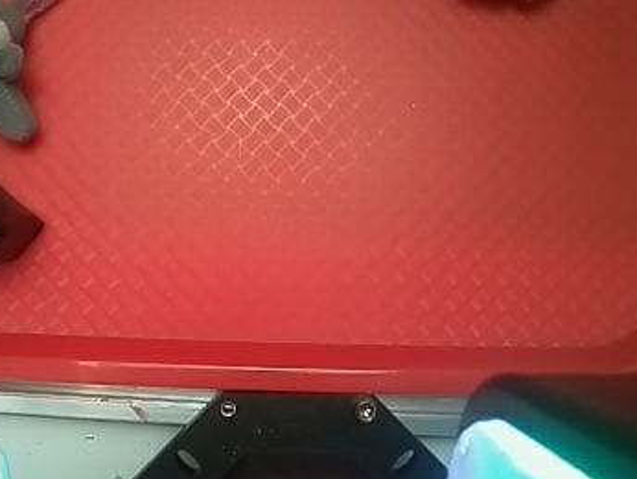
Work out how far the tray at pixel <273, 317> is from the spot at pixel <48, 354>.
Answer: 101mm
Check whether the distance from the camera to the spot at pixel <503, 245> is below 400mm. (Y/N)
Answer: Y
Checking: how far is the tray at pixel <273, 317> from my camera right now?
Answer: 275mm
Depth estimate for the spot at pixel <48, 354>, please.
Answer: 251mm
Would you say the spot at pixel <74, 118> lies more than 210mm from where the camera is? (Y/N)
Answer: Y
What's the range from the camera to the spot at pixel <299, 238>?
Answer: 278mm
